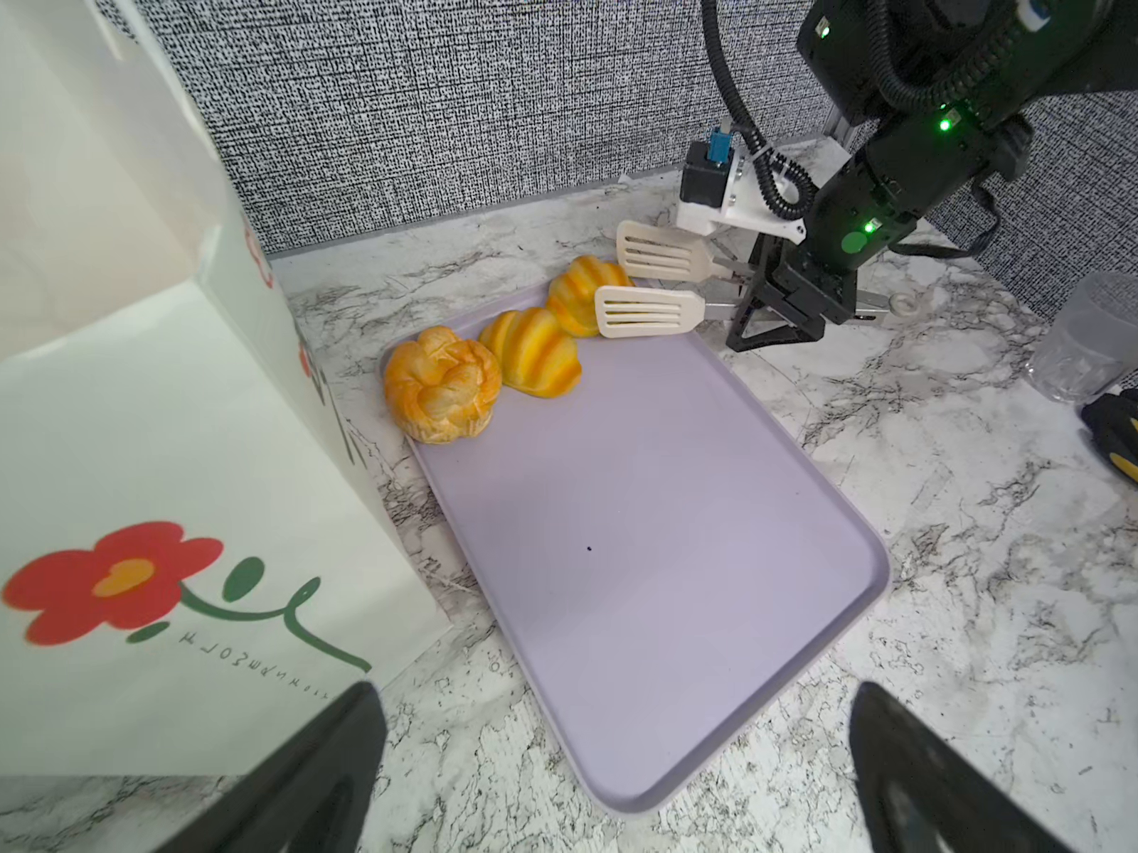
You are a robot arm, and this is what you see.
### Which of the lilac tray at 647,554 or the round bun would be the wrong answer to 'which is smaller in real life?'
the lilac tray

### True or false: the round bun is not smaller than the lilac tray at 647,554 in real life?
false

